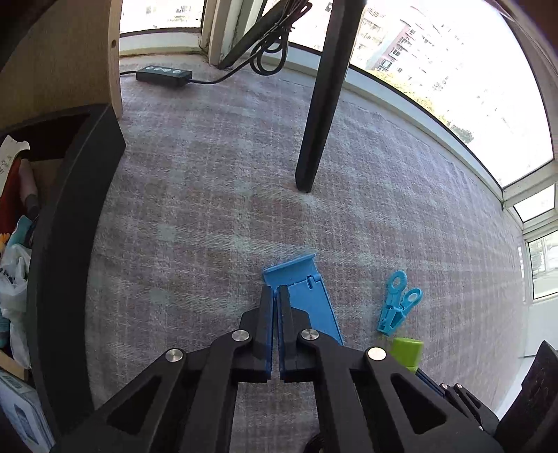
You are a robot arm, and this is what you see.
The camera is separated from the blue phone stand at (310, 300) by 13.1 centimetres.
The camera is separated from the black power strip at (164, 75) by 14.1 centimetres.
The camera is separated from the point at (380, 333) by 14.3 centimetres.
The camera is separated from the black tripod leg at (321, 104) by 11.5 centimetres.
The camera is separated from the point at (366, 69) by 22.1 centimetres.
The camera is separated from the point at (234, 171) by 14.7 centimetres.
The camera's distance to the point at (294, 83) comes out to 20.3 centimetres.
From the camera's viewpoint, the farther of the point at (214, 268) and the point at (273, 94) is the point at (273, 94).
